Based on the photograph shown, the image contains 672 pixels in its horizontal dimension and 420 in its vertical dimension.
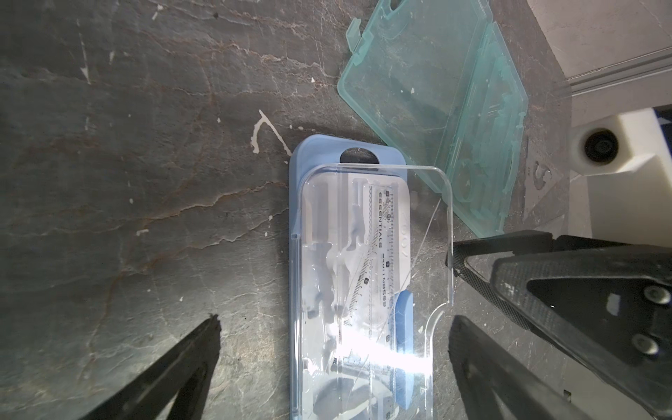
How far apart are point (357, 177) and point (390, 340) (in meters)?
0.123

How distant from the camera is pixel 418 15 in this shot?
0.235 m

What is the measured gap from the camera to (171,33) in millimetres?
120

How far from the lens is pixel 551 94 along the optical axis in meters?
0.501

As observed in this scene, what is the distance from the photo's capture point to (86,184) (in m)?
0.101

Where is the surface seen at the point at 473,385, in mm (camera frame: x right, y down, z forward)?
(47, 59, 80)

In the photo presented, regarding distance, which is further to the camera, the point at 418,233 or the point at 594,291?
the point at 418,233

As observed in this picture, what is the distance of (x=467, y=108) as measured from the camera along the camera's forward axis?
0.289m

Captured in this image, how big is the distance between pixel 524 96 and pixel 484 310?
1.092 ft

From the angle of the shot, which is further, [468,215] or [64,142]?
[468,215]

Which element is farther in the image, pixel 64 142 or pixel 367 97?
pixel 367 97

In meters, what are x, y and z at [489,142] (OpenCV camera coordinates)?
(0.213, -0.075, 0.324)

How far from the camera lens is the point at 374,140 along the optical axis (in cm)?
20.0

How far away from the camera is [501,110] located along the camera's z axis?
1.137 ft

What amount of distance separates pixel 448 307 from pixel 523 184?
269 mm

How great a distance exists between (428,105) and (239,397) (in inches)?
10.71

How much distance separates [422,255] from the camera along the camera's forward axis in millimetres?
236
